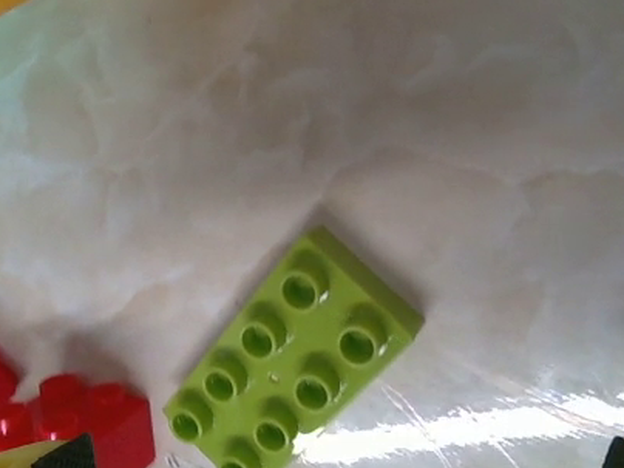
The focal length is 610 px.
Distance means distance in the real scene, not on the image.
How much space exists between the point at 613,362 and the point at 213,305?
9.0cm

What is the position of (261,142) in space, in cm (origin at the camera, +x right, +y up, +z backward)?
(-1.1, 2.0, -13.5)

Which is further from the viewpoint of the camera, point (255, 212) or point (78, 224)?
point (78, 224)

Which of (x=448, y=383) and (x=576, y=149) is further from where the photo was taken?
(x=448, y=383)

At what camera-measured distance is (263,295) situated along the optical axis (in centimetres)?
13.2

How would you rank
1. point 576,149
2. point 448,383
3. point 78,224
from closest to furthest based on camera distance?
1. point 576,149
2. point 448,383
3. point 78,224

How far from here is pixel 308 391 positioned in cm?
13.3

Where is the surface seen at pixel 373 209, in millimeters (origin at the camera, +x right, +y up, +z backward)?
(13, 5, -128)

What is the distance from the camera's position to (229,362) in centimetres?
13.9

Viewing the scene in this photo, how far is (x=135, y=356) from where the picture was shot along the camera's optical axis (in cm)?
16.5

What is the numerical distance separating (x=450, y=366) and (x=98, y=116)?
102 millimetres

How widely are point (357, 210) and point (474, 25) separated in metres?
0.044

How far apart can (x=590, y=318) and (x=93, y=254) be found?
0.121 m

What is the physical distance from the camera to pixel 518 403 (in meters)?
0.126

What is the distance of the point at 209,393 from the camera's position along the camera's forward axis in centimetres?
13.9

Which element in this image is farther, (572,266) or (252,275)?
(252,275)

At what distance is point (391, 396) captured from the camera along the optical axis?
0.137 metres

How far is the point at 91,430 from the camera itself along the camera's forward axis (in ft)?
0.492

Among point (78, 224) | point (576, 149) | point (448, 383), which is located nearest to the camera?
point (576, 149)

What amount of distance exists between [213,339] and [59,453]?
0.066 meters

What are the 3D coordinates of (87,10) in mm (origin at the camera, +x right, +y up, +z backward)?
(-52, 52, -144)

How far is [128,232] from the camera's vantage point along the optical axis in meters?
0.155

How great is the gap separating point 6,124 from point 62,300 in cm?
4.9
